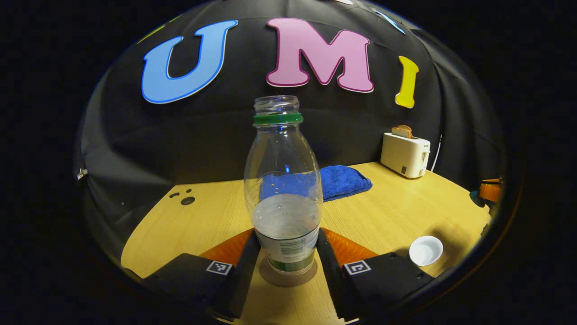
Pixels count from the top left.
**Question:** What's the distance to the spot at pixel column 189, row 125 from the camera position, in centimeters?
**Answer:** 33.8cm

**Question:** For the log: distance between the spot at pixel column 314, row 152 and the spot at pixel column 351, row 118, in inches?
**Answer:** 6.9in

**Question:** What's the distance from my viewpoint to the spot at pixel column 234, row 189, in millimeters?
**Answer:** 416mm

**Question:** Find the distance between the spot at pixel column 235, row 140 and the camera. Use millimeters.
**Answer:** 390mm

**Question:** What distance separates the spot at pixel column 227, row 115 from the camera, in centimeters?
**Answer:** 35.2cm

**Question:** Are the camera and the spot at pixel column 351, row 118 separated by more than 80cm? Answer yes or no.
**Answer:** No

